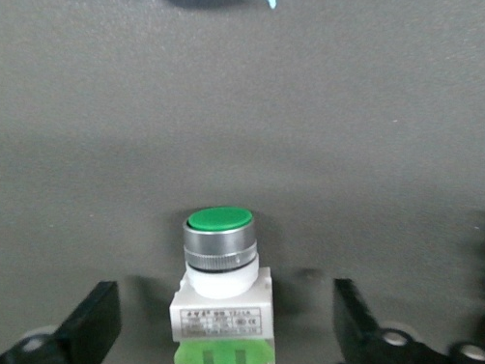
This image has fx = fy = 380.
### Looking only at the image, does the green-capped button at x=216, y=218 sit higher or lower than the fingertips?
higher

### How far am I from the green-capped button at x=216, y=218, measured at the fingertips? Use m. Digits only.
0.047

